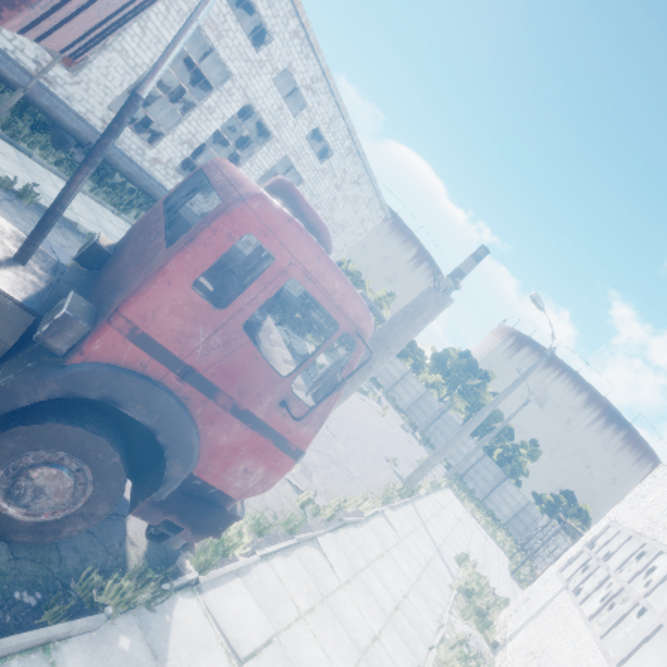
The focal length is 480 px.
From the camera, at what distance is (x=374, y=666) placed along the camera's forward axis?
7967 mm

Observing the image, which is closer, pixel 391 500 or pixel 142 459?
pixel 142 459

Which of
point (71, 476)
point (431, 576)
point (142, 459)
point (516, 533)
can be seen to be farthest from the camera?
point (516, 533)

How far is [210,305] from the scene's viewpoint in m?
3.93

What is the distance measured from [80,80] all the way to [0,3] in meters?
19.2

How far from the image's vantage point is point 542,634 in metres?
12.1

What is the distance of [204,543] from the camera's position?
6.47 meters

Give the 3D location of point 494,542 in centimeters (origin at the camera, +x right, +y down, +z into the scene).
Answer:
(1111, 1423, 3315)

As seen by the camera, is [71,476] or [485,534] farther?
[485,534]

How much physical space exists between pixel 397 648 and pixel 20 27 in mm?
10307

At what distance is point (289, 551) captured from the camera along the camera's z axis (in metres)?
8.51

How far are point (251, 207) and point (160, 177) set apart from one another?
886 inches

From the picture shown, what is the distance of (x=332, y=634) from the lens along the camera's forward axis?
7649mm

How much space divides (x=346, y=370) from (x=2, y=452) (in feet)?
9.46

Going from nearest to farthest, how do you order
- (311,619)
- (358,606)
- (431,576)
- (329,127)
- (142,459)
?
1. (142,459)
2. (311,619)
3. (358,606)
4. (431,576)
5. (329,127)

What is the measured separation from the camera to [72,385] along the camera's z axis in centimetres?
380

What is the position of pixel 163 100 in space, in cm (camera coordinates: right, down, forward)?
(-1327, -1837, 3740)

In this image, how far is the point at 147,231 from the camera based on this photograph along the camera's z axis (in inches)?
202

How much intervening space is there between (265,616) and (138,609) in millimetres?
2046

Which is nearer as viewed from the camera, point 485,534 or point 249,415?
point 249,415

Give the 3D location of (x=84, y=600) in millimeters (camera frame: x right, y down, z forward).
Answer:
(-2258, 2420, 4637)

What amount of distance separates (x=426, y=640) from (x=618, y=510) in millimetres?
9247

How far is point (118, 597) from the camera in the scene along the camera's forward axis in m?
4.64
